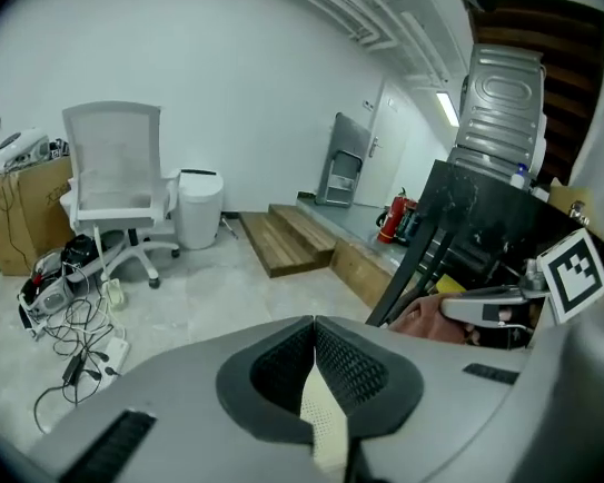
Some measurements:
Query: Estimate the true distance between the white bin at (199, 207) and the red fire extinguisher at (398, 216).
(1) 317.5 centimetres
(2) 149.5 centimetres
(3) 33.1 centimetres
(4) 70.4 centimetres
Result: (2) 149.5 centimetres
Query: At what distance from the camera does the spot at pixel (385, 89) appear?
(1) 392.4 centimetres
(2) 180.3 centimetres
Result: (2) 180.3 centimetres
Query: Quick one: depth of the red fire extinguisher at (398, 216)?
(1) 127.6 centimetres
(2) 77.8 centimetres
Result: (1) 127.6 centimetres
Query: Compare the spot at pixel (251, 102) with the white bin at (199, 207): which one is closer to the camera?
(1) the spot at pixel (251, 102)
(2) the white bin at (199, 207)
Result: (2) the white bin at (199, 207)
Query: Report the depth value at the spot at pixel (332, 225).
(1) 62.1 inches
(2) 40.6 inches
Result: (1) 62.1 inches
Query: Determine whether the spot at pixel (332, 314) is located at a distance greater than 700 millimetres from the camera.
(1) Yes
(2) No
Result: (1) Yes
